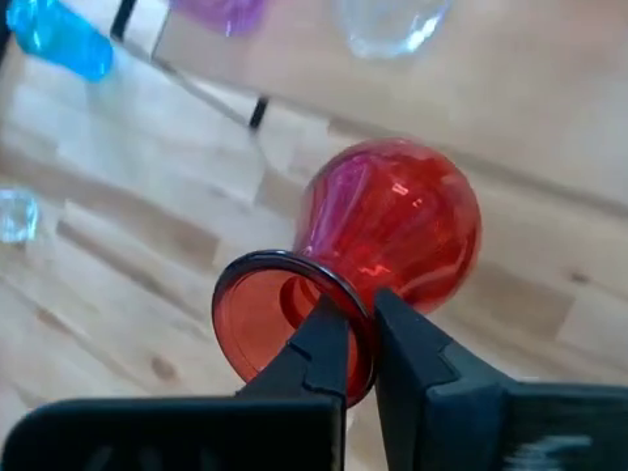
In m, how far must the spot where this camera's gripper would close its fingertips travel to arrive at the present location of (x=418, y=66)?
0.17

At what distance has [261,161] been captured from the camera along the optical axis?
425 millimetres

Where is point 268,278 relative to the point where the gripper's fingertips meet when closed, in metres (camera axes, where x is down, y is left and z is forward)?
(-0.007, 0.023, 0.000)

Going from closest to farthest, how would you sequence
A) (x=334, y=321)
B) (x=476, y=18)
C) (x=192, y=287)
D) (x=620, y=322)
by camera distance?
(x=334, y=321) < (x=476, y=18) < (x=620, y=322) < (x=192, y=287)

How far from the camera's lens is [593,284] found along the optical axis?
1.016 feet

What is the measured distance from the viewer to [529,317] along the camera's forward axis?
1.060 feet

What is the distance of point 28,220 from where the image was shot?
1.755 feet

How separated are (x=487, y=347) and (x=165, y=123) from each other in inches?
15.66

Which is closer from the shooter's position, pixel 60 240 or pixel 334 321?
pixel 334 321

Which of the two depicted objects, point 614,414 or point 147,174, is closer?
point 614,414

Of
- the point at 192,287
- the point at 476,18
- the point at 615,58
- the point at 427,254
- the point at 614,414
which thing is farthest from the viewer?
the point at 192,287

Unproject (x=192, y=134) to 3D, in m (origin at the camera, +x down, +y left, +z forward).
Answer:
(-0.110, 0.131, 0.460)

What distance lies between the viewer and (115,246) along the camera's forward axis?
1.589ft

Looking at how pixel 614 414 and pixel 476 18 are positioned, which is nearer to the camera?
pixel 614 414

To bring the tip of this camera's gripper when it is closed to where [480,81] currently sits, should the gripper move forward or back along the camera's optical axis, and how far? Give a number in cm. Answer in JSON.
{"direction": "forward", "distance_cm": 10.5}

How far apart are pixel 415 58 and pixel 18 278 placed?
21.81 inches

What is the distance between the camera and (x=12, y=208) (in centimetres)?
52.1

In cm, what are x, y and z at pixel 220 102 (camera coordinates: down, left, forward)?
(-14.1, 9.9, 45.1)

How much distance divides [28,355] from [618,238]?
0.63 metres

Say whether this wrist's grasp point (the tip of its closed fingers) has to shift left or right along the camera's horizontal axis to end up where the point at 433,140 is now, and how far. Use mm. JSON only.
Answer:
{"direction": "right", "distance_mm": 51}

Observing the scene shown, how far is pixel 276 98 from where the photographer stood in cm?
25.8

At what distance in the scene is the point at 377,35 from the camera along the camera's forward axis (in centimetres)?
23.7

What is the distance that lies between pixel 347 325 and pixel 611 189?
167mm

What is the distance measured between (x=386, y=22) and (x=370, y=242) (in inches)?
6.87

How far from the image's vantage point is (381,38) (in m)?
0.24

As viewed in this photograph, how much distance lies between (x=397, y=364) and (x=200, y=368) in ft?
1.29

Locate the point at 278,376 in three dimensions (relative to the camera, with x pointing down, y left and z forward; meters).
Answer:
(0.021, 0.005, 0.064)
